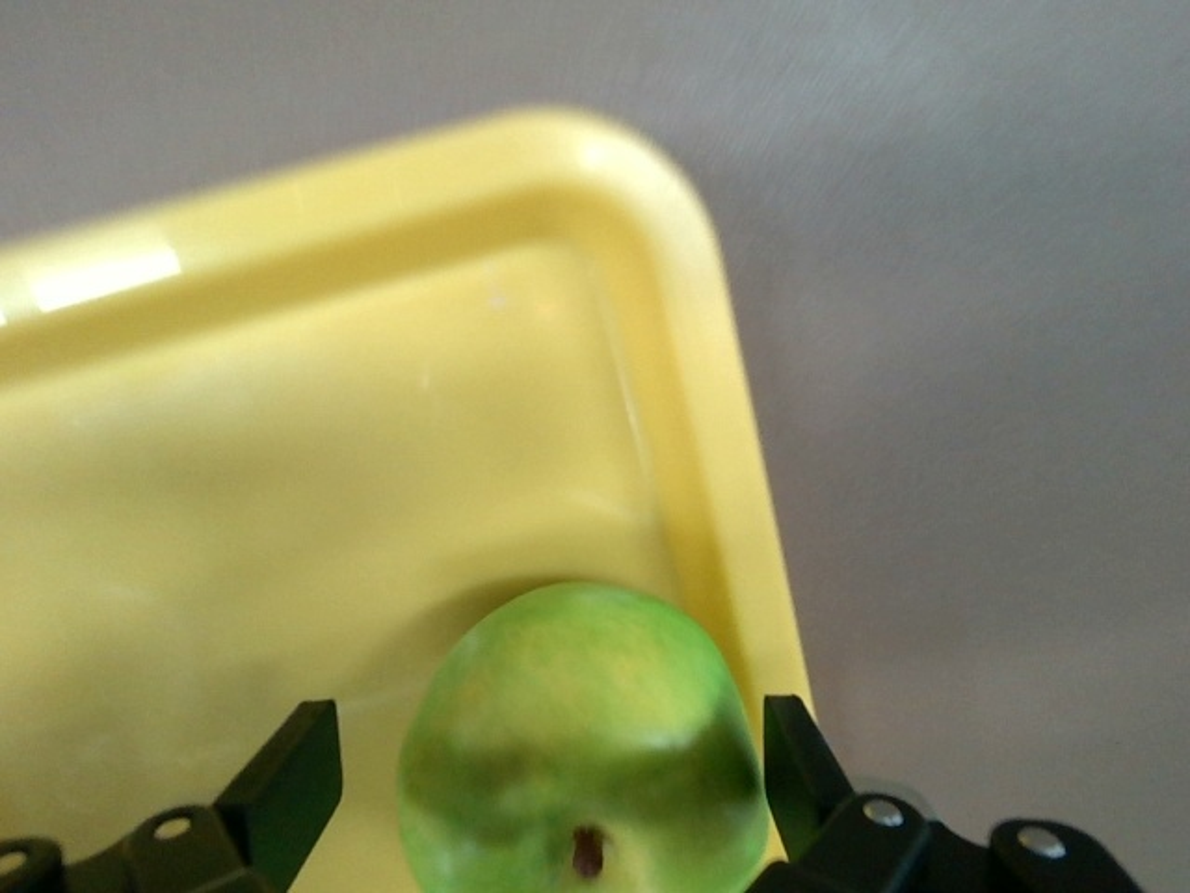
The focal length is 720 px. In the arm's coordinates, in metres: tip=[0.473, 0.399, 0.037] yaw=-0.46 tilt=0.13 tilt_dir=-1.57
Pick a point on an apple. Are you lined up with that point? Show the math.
Apple: at (584, 741)
Spot straight below the gripper: (552, 711)
Gap right in the picture ≈ 0.006 m
Gap up in the picture ≈ 0.008 m, ignoring height (the point only appears below the landing spot because of the viewpoint)
Picture right, in the arm's axes = (cos(yaw), sin(yaw)) = (cos(-0.46), sin(-0.46)) = (0.896, -0.444)
Picture up, in the arm's axes = (-sin(yaw), cos(yaw)) = (0.444, 0.896)
Move = gap right * picture right + gap up * picture up = 0.006 * (0.896, -0.444) + 0.008 * (0.444, 0.896) = (0.009, 0.005) m
New position = tip + move = (0.473, 0.399) + (0.009, 0.005) = (0.482, 0.404) m
Distance to move = sqrt(0.009^2 + 0.005^2) = 0.010 m
Lined up (within 0.02 m)? 0.010 < 0.02, so yes
